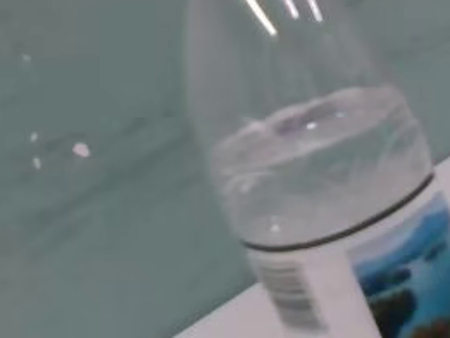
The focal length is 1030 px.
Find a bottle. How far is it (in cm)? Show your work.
Location: (319, 164)
Opposite edges: (239, 236), (431, 164)
Apparent size = sqrt((431 - 239)^2 + (236 - 164)^2) = 205 px
True size ≈ 6.0 cm
Distance = focal length * true size / apparent size = 1030 * 6.0 / 205 = 30.1 cm
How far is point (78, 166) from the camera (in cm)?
57.8
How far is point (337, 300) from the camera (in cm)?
29.9
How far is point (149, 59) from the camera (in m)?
0.594
